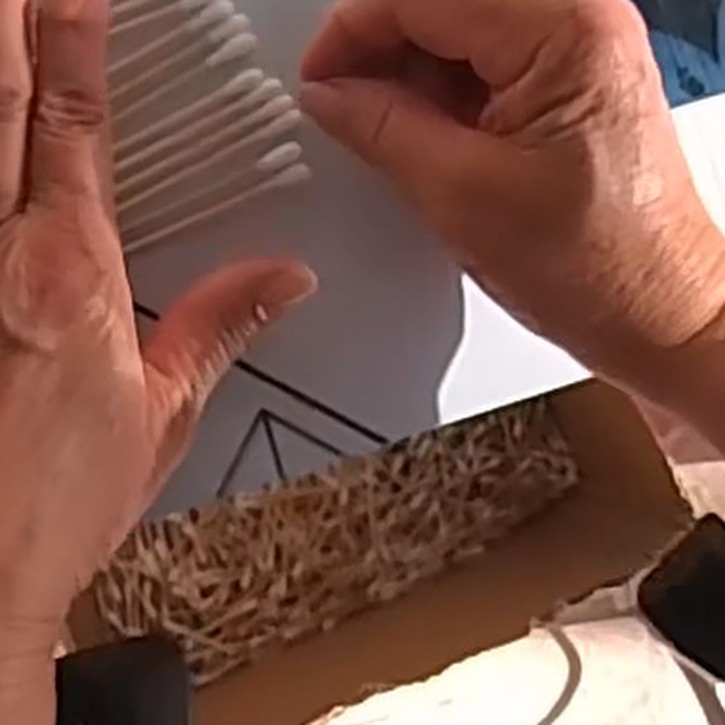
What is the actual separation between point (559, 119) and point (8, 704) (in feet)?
0.564

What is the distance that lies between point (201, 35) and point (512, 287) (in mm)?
113

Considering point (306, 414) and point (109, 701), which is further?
point (306, 414)

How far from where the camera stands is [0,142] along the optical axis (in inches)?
11.09

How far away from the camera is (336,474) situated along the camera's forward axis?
77.0 centimetres

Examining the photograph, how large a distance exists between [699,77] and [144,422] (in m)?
0.192

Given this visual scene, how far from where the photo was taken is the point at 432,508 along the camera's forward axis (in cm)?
78.4

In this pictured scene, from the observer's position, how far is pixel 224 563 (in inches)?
30.19

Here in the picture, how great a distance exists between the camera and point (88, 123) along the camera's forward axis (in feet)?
0.938

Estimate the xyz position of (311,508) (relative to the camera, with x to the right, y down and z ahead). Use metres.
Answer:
(-0.033, 0.088, 0.769)

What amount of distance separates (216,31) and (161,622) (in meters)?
0.519

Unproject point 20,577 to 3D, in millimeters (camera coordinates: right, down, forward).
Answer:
(-74, 46, 262)

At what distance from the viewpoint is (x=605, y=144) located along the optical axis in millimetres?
265

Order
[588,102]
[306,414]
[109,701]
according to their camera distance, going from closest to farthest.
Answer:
[588,102] < [109,701] < [306,414]

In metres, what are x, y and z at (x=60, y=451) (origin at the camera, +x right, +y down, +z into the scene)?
(-0.068, 0.020, 0.270)

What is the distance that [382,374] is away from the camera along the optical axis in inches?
13.86

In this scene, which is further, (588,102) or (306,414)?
(306,414)

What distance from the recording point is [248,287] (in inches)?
11.78

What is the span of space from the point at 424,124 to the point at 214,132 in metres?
0.066

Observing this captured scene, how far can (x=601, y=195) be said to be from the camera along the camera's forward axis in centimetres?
26.6

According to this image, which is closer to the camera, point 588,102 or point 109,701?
point 588,102

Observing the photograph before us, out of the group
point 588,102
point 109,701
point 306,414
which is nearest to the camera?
point 588,102

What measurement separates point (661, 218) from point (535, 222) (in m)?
0.030
